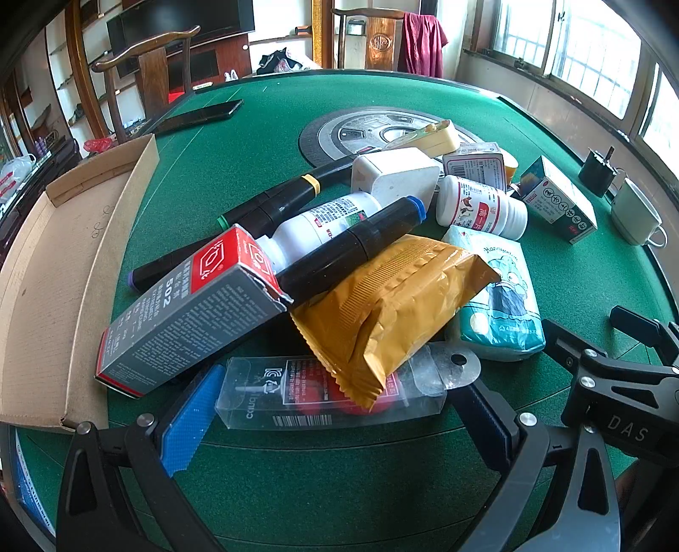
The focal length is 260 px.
In a mirrored copy of the camera image, which side of the yellow pouch at (366, 326) would the black phone at (217, 112) appear on: right or left? -> right
Which wording, closer to or farther from, turns 'the black phone at (217, 112) is ___ the lens than the yellow pouch at (366, 326)' into a correct statement? -> farther from
Rotating the picture 90 degrees counterclockwise, which would sit farther left, the black phone at (217, 112) or the yellow pouch at (366, 326)? -> the black phone
Would denying that the yellow pouch at (366, 326) is to the right of the black phone at (217, 112) be a mistake? -> yes
If the items were listed from top to bottom as they appear in the image, would the black phone at (217, 112) come after the yellow pouch at (366, 326)? -> no
